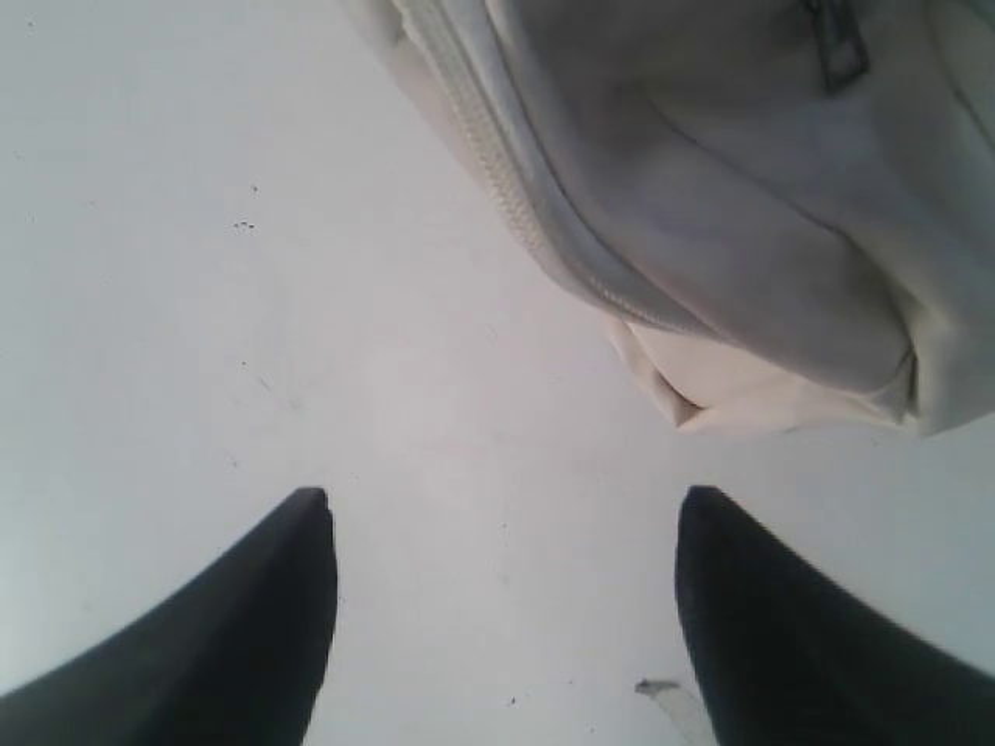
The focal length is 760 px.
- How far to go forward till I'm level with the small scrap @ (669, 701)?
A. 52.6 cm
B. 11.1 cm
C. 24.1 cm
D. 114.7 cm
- B.
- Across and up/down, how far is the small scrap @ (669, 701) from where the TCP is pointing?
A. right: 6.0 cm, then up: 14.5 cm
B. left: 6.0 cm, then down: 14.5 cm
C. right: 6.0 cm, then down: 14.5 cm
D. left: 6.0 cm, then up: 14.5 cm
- C.
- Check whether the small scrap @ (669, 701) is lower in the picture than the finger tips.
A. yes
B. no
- A.
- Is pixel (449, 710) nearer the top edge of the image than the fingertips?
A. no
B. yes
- A.
